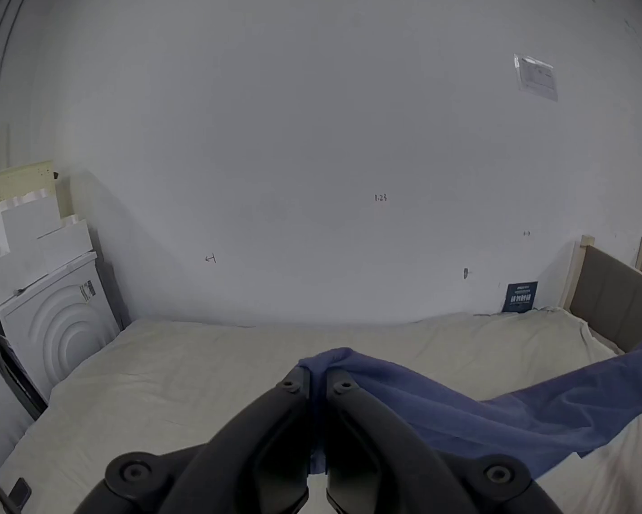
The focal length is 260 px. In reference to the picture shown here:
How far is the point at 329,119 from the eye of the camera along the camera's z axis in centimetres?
74.2

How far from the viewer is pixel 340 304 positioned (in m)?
0.962

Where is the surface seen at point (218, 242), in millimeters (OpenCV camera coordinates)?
(-391, -55, 921)

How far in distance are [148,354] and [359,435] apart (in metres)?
0.981

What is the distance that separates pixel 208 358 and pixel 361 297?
23.42 inches

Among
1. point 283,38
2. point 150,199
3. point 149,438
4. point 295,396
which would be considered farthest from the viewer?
point 150,199

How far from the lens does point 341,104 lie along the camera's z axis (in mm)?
721

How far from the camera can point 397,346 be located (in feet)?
2.574

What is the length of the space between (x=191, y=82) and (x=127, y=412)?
3.637 ft

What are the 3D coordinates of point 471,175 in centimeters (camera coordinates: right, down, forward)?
(52.2, -28.3, 75.6)

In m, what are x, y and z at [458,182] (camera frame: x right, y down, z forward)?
(0.472, -0.256, 0.770)

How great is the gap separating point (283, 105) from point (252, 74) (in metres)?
0.168

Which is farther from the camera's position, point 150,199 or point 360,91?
point 150,199

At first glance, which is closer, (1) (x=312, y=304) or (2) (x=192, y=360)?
(2) (x=192, y=360)

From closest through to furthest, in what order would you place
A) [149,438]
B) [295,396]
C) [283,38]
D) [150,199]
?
1. [295,396]
2. [149,438]
3. [283,38]
4. [150,199]

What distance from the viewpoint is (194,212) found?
0.888 metres

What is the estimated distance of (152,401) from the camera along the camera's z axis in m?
0.555

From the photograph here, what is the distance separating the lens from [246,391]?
631 mm

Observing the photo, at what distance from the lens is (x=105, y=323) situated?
0.900m

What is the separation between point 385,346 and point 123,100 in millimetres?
1433

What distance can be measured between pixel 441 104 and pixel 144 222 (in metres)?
1.233

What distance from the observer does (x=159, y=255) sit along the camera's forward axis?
38.07 inches

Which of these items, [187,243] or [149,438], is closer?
[149,438]
